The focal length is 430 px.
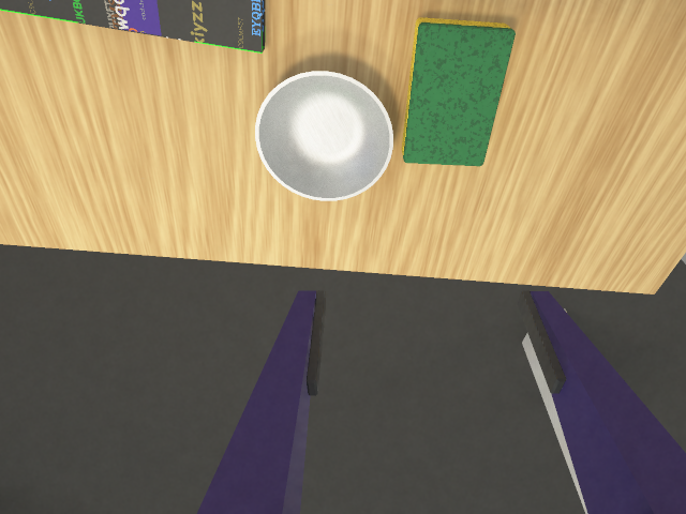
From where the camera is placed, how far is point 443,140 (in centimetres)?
36.0

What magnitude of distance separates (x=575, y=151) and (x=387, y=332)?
51.51 inches

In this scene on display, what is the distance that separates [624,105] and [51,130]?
496 millimetres

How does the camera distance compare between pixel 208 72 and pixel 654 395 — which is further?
pixel 654 395

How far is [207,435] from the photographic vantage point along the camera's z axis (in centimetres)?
212.9

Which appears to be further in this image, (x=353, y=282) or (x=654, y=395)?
(x=654, y=395)

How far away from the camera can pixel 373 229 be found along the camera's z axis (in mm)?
451

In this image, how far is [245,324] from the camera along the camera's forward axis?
1.62 m

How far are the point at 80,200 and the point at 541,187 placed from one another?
44.9 cm

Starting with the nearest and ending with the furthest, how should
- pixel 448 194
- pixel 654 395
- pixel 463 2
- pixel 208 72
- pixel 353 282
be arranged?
1. pixel 463 2
2. pixel 208 72
3. pixel 448 194
4. pixel 353 282
5. pixel 654 395

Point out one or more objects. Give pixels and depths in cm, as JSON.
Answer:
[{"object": "bowl", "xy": [324, 136], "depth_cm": 38.4}, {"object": "sponge", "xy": [455, 90], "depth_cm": 33.4}]

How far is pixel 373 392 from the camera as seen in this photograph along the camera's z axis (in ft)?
6.19

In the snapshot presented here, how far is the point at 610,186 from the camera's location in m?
0.41

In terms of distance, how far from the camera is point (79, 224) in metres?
0.46

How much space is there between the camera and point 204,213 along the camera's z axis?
44.5 centimetres

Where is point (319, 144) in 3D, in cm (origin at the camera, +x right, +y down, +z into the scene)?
(-2.0, -10.1, 38.8)

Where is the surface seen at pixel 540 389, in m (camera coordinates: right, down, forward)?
(0.700, 0.468, 1.482)

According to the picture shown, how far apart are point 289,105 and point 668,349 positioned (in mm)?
1962
